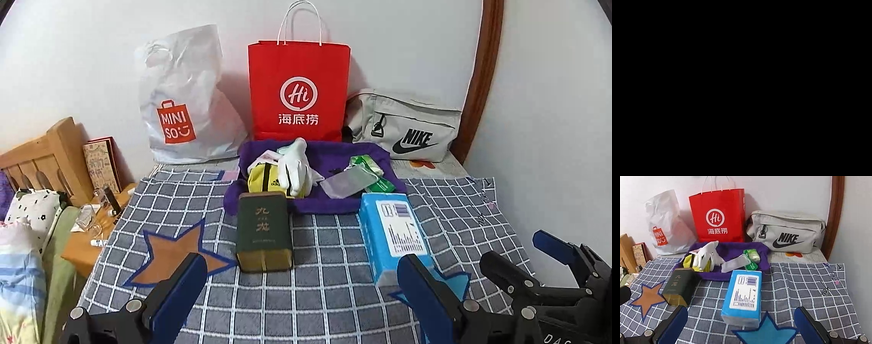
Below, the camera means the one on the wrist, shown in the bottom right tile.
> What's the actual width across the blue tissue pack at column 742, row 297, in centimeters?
9.1 cm
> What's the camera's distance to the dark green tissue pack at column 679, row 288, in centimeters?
32.9 cm
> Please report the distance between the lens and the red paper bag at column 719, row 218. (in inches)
19.9 in
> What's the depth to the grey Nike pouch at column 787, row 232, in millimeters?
491 mm
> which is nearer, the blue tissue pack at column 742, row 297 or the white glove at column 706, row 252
the blue tissue pack
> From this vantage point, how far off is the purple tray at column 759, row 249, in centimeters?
52.4 cm
